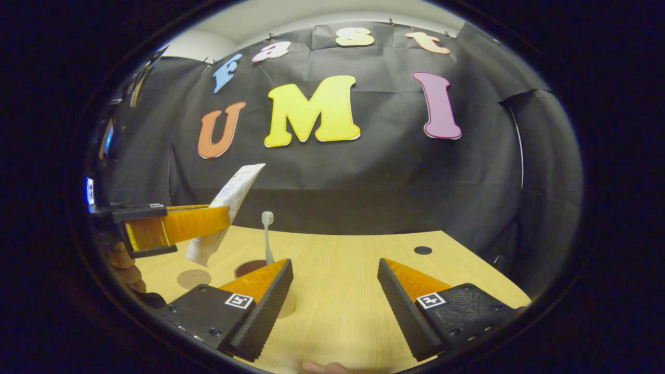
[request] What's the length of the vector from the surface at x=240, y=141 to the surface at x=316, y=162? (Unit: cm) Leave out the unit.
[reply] 33.6
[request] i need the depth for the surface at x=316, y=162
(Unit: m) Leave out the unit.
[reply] 0.513
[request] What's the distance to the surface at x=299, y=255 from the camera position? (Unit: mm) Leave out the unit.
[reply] 414
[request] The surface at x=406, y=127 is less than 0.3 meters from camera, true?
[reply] No
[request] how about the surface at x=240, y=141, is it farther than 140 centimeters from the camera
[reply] No
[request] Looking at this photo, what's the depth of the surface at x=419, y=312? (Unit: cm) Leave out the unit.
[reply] 6.1
